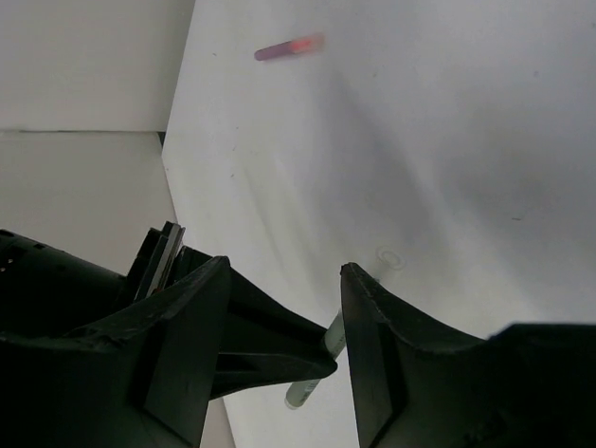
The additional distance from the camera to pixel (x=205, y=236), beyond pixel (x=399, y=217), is 36.8 cm.
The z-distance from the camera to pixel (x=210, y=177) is 59.0 cm.
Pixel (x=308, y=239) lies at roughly 37.0 cm from the camera.
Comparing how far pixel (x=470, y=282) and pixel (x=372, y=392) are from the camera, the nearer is pixel (x=372, y=392).
